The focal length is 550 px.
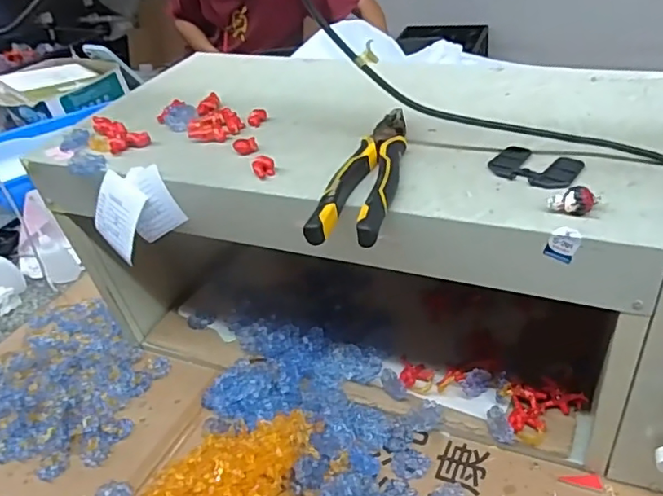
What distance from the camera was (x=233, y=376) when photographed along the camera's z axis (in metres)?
0.642

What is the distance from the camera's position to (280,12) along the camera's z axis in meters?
1.784

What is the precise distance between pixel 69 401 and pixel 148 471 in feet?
0.507

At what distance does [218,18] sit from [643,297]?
1790mm

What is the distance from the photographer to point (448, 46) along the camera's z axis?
1227mm

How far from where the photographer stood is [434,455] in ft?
1.794

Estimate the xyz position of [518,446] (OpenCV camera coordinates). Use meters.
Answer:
(0.185, 0.197, 0.521)

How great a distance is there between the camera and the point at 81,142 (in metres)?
0.593

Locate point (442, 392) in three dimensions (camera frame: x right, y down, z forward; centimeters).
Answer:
(11.9, 15.6, 57.7)

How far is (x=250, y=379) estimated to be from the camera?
0.623m

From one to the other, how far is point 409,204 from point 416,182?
32 mm

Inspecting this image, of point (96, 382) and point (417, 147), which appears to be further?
point (96, 382)

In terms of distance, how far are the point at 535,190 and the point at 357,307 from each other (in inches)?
13.22

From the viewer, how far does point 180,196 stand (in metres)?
0.512

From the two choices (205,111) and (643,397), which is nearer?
(643,397)

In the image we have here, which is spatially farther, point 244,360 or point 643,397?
point 244,360

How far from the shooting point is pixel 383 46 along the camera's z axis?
137.6 centimetres

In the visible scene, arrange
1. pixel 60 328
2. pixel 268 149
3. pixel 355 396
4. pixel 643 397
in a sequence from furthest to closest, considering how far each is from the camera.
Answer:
pixel 60 328 > pixel 355 396 > pixel 268 149 > pixel 643 397

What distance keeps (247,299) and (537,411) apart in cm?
37.9

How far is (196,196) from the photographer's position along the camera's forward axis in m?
0.502

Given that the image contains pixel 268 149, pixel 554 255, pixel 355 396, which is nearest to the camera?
pixel 554 255

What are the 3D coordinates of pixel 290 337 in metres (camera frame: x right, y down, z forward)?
(-0.047, 0.107, 0.659)

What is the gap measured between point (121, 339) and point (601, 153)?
0.624 meters
